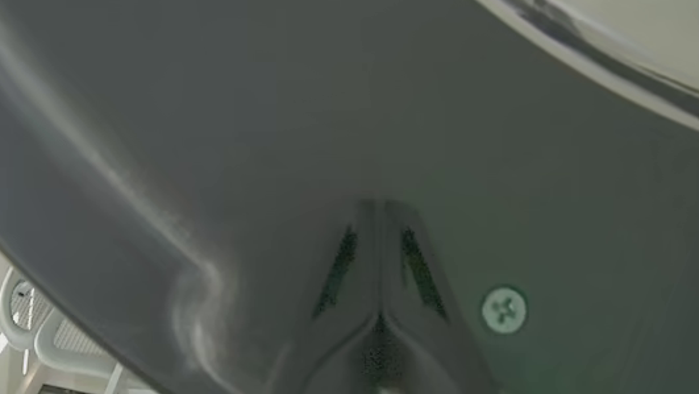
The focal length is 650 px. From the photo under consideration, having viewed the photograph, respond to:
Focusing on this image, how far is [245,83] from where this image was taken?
0.374ft

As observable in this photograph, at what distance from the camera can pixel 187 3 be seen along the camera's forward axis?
110 mm

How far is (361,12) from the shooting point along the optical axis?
11.6 centimetres

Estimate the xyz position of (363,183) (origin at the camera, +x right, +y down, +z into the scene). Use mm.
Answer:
(3, -2, 120)

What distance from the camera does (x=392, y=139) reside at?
120mm

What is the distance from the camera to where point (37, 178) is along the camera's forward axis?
10.9cm

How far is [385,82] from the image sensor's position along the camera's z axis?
118 mm

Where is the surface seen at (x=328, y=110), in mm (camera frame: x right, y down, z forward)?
(-4, -16, 117)

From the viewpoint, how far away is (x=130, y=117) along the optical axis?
0.112 metres

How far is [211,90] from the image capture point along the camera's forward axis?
11.3 cm

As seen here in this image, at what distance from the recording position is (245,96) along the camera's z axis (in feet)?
0.375
